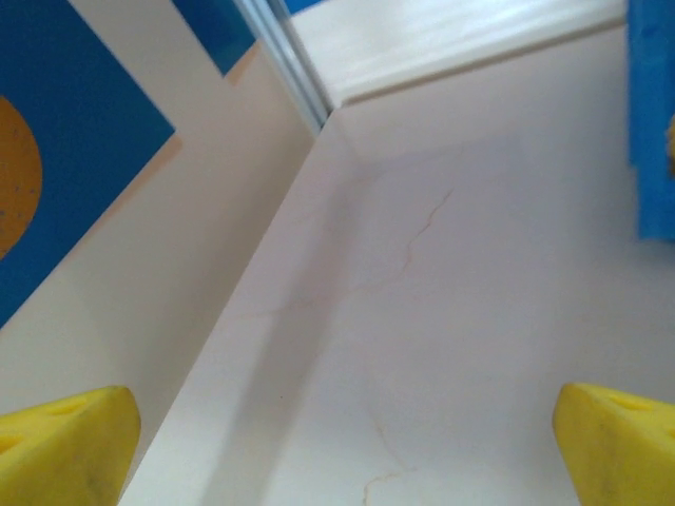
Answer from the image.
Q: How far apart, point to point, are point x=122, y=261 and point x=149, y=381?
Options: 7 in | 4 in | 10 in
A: 4 in
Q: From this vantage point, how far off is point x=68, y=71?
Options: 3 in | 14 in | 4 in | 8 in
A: 14 in
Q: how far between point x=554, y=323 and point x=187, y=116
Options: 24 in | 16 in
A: 16 in
